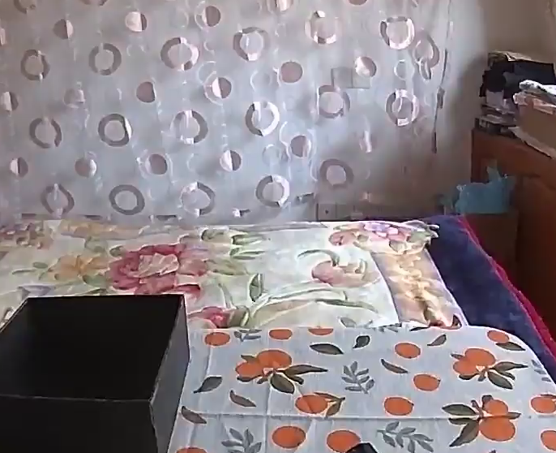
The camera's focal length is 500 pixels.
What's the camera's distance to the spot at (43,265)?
1.22 meters
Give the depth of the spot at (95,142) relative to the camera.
2.10 meters
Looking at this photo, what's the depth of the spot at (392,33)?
2.03 meters
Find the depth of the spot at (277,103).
2.12 meters
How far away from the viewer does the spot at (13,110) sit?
2.02 meters
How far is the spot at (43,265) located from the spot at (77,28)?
1.24 meters
